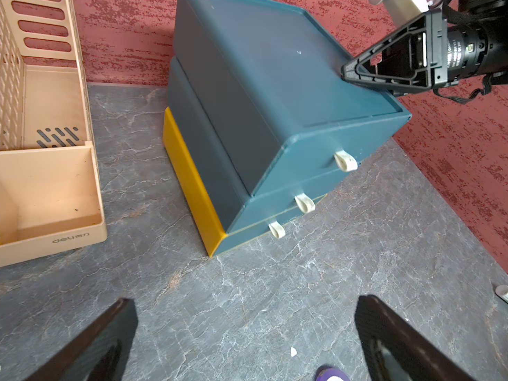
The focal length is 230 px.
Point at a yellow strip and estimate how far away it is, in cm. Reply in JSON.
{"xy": [197, 197], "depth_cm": 29.9}
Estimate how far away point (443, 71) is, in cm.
22.9
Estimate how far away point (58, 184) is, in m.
0.261
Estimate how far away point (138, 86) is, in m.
0.453
